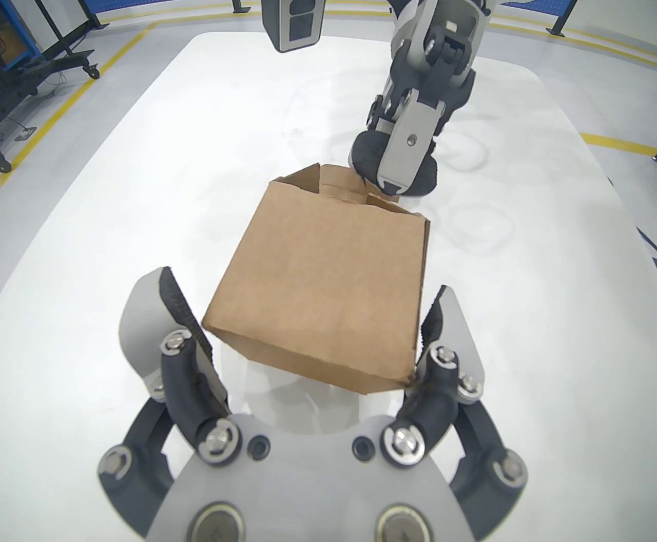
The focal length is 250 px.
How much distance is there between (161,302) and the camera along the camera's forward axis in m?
0.087

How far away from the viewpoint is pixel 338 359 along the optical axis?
0.298 ft

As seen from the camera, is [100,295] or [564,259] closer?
[100,295]

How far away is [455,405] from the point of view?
71mm

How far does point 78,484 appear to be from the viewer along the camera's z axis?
0.124 meters

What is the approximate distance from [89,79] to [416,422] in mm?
2740

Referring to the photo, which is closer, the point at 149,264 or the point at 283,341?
the point at 283,341

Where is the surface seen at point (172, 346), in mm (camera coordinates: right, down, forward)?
(-45, 23, 77)

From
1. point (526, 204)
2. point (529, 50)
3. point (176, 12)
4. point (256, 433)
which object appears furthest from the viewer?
point (176, 12)

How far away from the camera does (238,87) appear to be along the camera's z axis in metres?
0.321

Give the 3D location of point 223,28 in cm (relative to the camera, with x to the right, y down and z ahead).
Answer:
(-77.1, -208.9, 193.5)

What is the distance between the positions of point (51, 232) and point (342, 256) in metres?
0.272

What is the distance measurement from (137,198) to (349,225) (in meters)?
0.220

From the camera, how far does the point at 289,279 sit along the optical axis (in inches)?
4.18

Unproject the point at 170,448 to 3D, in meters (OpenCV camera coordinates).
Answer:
(-0.084, 0.101, 0.137)

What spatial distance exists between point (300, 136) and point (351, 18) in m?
2.733

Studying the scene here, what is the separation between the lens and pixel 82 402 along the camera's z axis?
146mm

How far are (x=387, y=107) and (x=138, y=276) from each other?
0.224 meters

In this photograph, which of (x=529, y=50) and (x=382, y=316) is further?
(x=529, y=50)

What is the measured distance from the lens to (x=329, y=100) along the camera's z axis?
1.003 feet

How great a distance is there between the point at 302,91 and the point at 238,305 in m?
0.336

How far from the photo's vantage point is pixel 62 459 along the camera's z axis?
0.424ft

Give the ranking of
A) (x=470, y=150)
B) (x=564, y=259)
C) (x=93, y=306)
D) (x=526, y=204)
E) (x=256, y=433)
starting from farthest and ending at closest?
(x=470, y=150)
(x=526, y=204)
(x=564, y=259)
(x=93, y=306)
(x=256, y=433)
